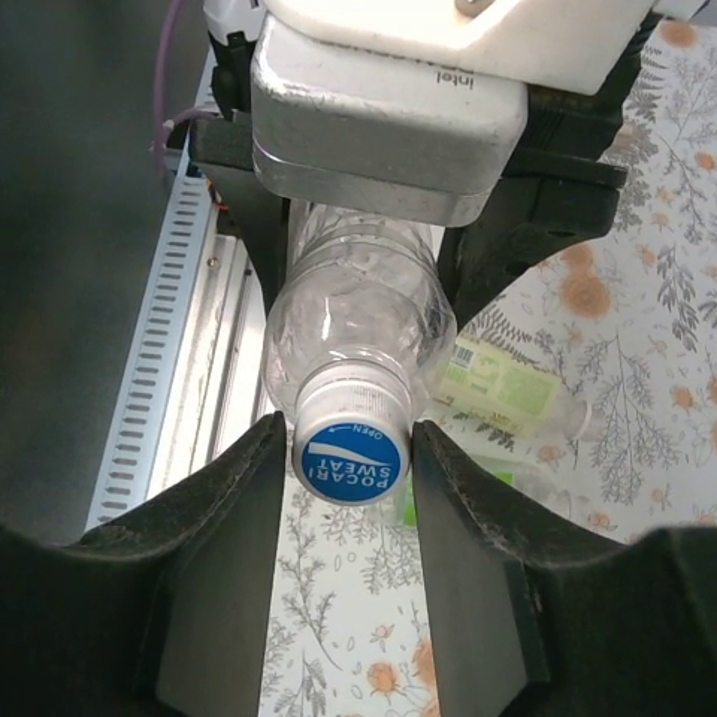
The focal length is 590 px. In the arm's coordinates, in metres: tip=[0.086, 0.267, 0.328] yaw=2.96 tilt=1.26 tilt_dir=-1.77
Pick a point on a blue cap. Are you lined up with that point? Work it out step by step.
Blue cap: at (351, 456)
Spot straight below the gripper: (347, 431)
Gap right in the picture: about 0.000 m
Gap up in the picture: about -0.007 m
Picture right, in the arm's axes = (cos(yaw), sin(yaw)) = (cos(2.96), sin(2.96)) = (-0.984, 0.181)
Picture up, in the arm's axes = (-sin(yaw), cos(yaw)) = (-0.181, -0.984)
Move = gap right * picture right + gap up * picture up = 0.000 * (-0.984, 0.181) + (-0.007) * (-0.181, -0.984) = (0.001, 0.007) m
Goal = tip + move = (0.086, 0.267) + (0.001, 0.007) = (0.087, 0.274) m
Distance to move = sqrt(0.001^2 + 0.007^2) = 0.007 m
Lined up (within 0.02 m)? 0.007 < 0.02, so yes
